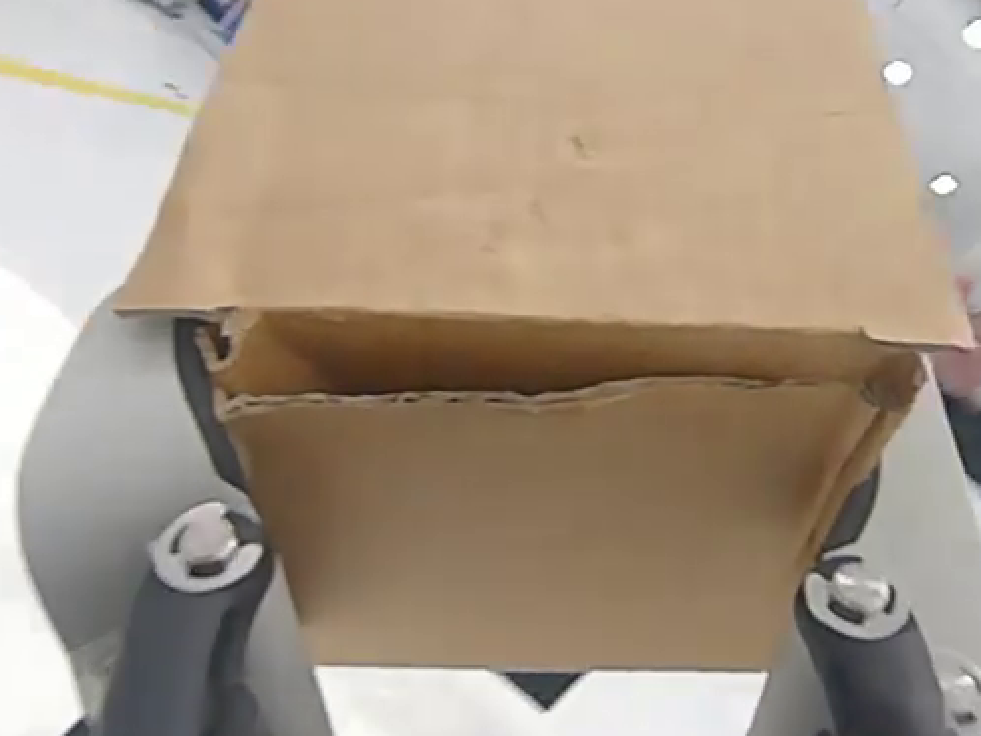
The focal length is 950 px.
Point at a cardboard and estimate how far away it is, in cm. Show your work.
Location: (557, 235)
Endpoints: (128, 281), (958, 306)
Size in pixels = √((958 − 128)² + (306 − 281)²) = 830 px
Physical size ≈ 8.5 cm
Distance from the camera = focal length × physical size ÷ size in pixels = 950 × 8.5 ÷ 830 = 9.7 cm
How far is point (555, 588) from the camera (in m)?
0.130
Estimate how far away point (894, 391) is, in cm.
9.9
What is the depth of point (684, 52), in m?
0.119
